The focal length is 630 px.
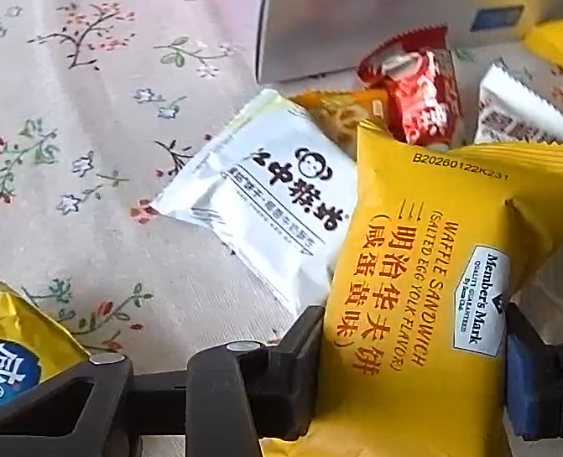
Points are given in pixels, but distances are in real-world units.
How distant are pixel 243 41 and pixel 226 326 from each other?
0.132 m

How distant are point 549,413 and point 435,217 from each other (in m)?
0.054

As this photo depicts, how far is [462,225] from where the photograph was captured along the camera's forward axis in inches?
5.20

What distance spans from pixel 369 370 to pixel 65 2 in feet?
0.870

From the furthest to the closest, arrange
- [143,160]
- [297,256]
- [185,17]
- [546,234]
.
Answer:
[185,17], [143,160], [297,256], [546,234]

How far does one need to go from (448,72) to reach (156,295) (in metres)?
0.141

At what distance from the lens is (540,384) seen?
9.5 centimetres

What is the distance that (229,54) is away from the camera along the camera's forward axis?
0.938ft

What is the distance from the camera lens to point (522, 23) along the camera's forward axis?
0.969ft

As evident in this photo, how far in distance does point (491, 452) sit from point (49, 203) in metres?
0.180

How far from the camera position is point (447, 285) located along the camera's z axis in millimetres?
127

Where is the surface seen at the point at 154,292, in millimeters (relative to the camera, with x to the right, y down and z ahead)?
(-43, 22, 209)

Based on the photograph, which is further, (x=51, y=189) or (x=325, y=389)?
(x=51, y=189)

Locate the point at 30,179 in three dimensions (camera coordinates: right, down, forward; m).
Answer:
(-0.100, -0.017, 0.233)

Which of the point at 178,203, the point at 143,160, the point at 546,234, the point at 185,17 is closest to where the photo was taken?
the point at 546,234

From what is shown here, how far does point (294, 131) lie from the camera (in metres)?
0.215

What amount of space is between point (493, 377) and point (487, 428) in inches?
0.41

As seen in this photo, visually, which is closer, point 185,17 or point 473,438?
point 473,438

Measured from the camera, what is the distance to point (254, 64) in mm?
259

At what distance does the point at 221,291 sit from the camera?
0.210 metres

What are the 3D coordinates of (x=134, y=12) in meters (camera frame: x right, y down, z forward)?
(-0.079, -0.107, 0.302)

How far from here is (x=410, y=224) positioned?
135 millimetres
